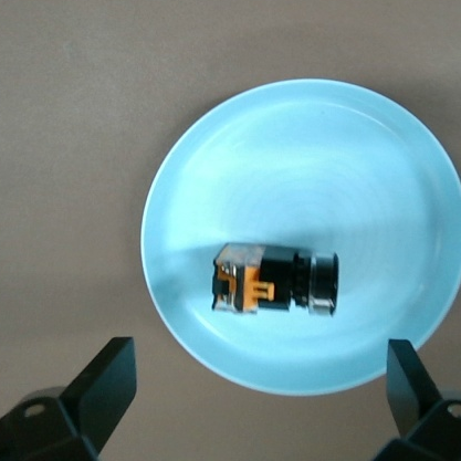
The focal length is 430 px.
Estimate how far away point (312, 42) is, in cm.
23.9
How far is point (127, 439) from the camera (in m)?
0.28
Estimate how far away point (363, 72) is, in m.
0.24
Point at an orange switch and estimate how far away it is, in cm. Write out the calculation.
Location: (274, 281)
Edges: (213, 277), (337, 282)
Span in pixels = √((337 - 213)² + (282 - 277)²) = 124 px
Physical span ≈ 6.6 cm
Depth = focal length · physical span / span in pixels = 430 · 6.6 / 124 = 22.9 cm
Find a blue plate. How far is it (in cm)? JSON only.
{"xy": [306, 161], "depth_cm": 24.8}
